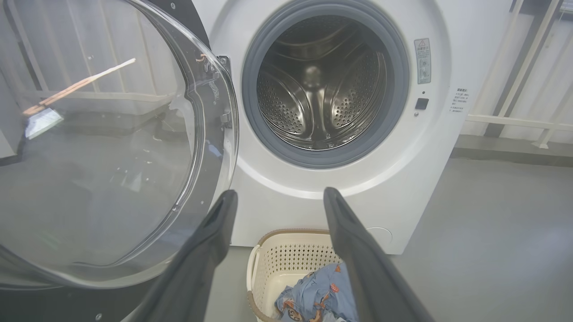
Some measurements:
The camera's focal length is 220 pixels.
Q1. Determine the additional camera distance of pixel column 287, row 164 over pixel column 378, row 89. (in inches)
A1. 3

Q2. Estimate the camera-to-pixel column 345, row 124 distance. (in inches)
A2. 20

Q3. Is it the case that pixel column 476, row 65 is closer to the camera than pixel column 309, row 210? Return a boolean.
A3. true

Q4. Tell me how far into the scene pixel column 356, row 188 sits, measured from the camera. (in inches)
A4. 21

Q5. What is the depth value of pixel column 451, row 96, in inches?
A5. 16

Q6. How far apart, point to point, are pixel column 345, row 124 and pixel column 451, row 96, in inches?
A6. 8

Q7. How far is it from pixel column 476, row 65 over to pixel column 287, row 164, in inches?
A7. 16

